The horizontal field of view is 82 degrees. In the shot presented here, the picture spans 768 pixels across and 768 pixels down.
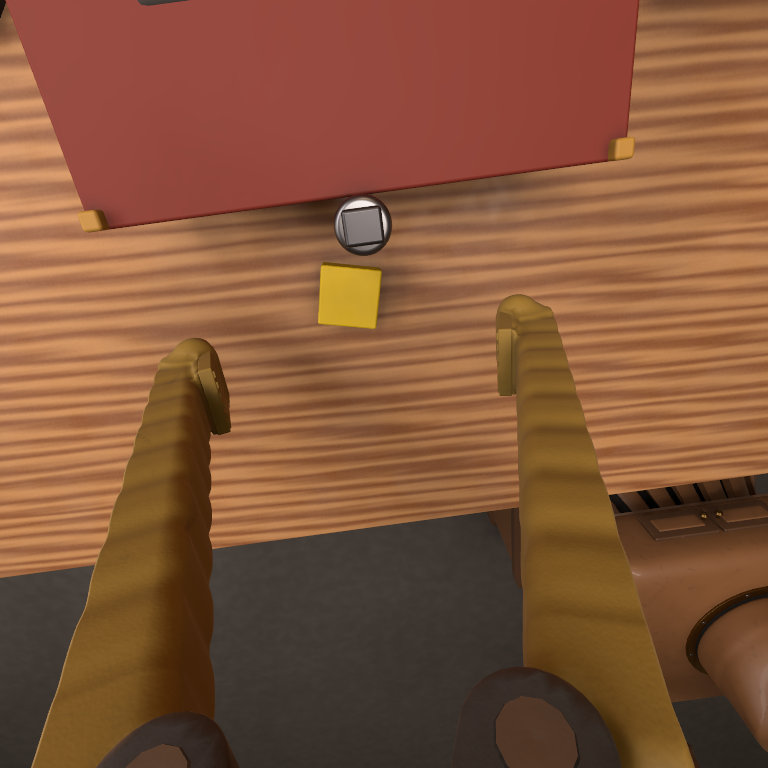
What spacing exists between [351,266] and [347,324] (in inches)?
1.89

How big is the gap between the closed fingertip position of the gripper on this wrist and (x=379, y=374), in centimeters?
18.3

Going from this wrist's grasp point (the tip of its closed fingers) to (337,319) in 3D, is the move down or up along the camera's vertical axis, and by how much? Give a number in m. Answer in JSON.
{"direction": "up", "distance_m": 0.038}

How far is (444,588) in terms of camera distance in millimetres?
1621

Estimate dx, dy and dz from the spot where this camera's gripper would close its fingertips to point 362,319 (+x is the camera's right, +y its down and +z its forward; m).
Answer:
(-0.005, -0.038, 0.142)

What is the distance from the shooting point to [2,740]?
1835 millimetres

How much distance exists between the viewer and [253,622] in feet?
5.37

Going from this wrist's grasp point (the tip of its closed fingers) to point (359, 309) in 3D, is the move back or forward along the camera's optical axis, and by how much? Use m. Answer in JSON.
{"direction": "forward", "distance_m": 0.138}

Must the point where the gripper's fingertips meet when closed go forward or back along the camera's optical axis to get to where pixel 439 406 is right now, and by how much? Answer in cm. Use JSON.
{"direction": "forward", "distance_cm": 20.0}

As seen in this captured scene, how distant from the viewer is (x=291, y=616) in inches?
64.38

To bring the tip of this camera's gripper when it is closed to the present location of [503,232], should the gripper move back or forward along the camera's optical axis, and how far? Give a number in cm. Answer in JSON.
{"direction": "forward", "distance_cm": 13.7}

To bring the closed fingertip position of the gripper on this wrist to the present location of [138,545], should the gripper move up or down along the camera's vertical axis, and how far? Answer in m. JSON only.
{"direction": "down", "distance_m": 0.051}

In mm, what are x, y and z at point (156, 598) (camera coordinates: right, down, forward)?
(-42, 40, 82)

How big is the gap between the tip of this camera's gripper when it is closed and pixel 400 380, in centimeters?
18.9

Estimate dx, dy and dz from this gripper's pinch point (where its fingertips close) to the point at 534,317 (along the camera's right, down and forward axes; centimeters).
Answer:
(8.2, -1.4, -3.1)

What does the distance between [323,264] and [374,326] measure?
0.217 feet

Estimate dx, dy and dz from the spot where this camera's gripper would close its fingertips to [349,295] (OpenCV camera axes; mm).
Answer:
(-16, -57, 133)

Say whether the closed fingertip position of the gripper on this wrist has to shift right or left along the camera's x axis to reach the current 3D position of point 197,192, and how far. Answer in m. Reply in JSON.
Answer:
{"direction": "left", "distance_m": 0.082}

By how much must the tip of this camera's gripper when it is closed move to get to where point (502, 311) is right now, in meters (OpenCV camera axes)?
(0.070, -0.018, -0.021)

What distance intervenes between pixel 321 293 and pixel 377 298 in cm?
4.7
